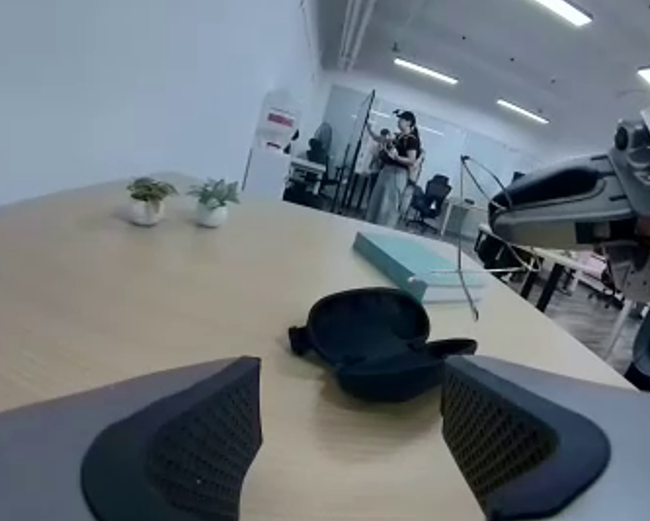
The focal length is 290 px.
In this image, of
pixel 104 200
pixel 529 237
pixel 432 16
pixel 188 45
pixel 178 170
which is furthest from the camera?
pixel 432 16

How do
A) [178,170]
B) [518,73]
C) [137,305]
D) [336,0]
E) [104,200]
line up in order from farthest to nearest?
1. [518,73]
2. [336,0]
3. [178,170]
4. [104,200]
5. [137,305]

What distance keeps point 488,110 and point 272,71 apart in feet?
15.386

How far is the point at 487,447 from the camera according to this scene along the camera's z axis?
6.9 cm

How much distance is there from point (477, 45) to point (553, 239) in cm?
602.7

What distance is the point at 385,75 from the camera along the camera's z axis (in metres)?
4.512

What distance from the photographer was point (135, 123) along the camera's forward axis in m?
0.700

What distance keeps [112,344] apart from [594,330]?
13.742 ft

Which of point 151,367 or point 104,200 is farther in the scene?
point 104,200

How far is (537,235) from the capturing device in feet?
0.601

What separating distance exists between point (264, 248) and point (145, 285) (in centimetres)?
23.3

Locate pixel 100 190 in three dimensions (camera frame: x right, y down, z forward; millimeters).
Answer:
(-490, -134, 552)

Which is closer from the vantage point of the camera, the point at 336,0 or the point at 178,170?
the point at 178,170

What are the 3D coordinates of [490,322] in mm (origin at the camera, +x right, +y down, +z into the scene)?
(275, 113, 454)

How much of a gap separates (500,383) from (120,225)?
1.744 feet

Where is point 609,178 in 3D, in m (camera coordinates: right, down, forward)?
(0.211, -0.053, 0.156)

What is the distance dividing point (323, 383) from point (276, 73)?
96.03 inches

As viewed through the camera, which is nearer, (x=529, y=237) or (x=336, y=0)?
(x=529, y=237)

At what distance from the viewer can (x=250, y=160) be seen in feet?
7.130

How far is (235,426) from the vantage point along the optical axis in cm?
8.4

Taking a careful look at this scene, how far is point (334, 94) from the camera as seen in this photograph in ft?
15.317

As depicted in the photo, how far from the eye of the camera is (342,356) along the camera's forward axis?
0.284 meters

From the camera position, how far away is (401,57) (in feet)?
14.361
